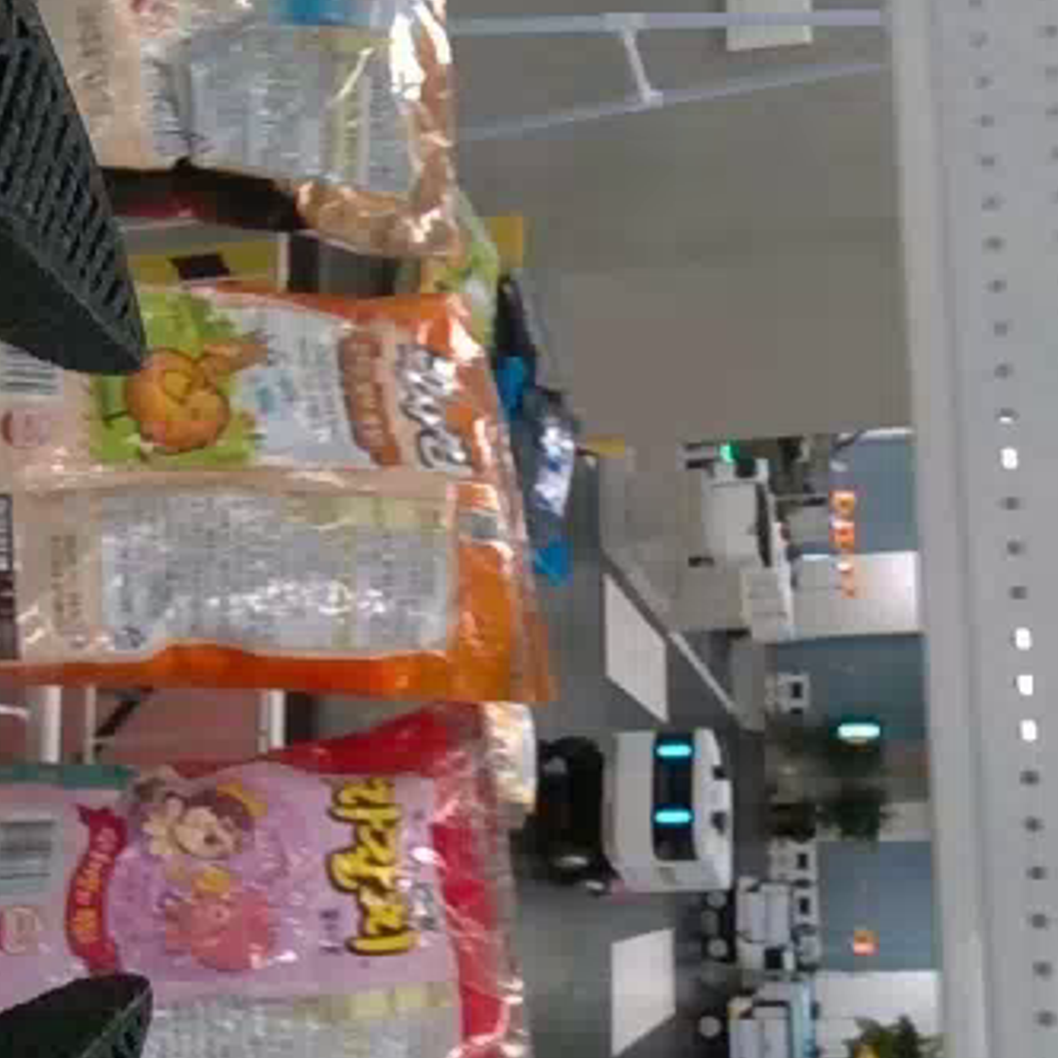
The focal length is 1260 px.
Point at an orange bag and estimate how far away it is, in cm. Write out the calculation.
Location: (74, 530)
Endpoints: (145, 292), (191, 684)
Apparent size = sqrt((191 - 145)^2 + (684 - 292)^2) = 395 px
Actual size ≈ 13.4 cm
Depth = focal length * actual size / apparent size = 1260 * 13.4 / 395 = 42.7 cm
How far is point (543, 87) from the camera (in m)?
1.793
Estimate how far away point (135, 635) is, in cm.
39.6
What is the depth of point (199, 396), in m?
0.413
